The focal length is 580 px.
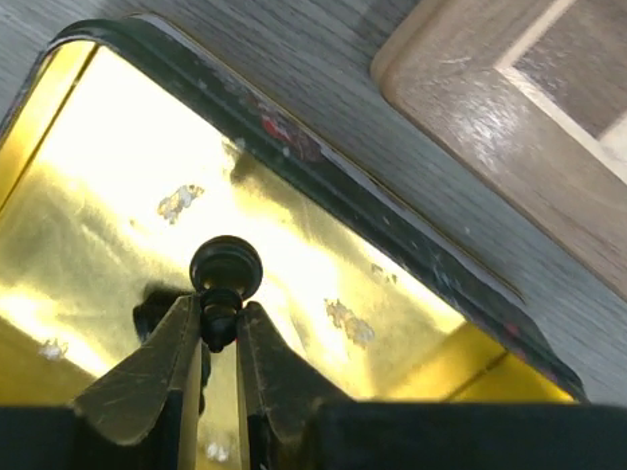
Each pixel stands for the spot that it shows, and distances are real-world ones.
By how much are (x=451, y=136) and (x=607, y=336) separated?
0.105 metres

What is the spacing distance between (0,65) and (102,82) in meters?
0.034

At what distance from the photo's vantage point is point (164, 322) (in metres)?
0.120

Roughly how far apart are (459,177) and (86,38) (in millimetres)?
120

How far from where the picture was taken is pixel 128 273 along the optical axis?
7.75 inches

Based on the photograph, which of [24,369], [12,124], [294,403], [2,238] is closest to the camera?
[294,403]

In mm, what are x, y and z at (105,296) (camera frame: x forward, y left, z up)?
(200, 75, -22)

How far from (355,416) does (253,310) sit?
0.097m

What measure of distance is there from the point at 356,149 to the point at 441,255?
0.042 m

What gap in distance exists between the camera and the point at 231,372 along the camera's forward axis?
0.708ft

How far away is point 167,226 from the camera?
190 millimetres

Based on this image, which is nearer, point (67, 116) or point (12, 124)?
point (12, 124)

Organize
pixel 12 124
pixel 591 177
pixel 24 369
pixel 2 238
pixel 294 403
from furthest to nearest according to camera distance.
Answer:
pixel 24 369 > pixel 2 238 > pixel 591 177 > pixel 12 124 > pixel 294 403

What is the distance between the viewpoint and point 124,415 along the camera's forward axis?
0.072 meters

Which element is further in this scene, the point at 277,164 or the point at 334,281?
the point at 334,281

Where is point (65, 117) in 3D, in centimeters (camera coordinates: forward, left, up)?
(17.4, 7.8, 3.7)

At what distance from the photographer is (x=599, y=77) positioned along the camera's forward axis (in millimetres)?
154

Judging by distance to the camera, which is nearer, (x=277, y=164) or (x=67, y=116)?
(x=277, y=164)

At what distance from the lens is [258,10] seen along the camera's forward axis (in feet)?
0.550

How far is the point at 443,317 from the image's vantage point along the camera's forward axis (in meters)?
0.207

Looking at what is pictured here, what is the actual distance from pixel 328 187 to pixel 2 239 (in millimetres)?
122

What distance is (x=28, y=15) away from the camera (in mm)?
165

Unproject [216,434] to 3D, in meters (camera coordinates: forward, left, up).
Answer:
(0.227, 0.039, -0.079)
